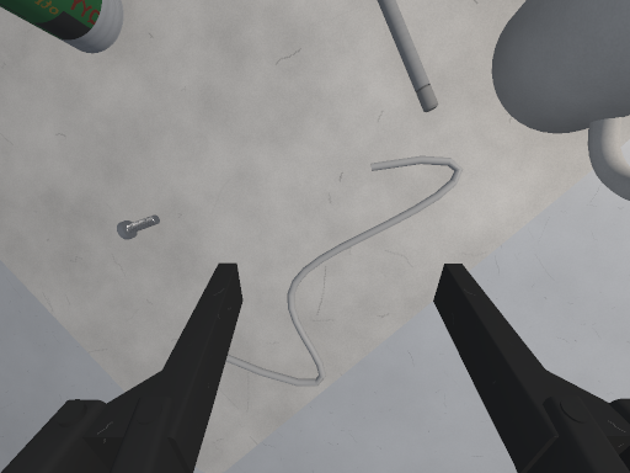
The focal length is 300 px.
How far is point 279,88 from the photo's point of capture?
165 millimetres

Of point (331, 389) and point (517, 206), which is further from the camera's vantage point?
point (331, 389)

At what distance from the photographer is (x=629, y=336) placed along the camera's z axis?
15.8 centimetres

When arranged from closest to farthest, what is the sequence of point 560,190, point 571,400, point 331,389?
point 571,400
point 560,190
point 331,389

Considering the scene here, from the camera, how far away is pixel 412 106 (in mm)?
157

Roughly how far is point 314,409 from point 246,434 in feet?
0.160

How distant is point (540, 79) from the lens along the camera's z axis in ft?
0.393

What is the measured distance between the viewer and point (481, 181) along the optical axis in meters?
0.157

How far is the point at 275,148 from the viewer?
169mm

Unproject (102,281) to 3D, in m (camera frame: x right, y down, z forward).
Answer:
(-0.139, 0.029, 0.194)

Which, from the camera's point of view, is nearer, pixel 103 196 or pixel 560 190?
pixel 560 190

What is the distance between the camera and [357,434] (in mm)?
185

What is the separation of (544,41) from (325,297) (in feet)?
0.491

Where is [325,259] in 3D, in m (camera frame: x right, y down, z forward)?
(0.006, 0.013, 0.169)

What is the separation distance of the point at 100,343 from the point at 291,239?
151 mm

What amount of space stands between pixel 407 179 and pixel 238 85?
10.9 cm

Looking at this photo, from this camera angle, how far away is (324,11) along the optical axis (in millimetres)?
157
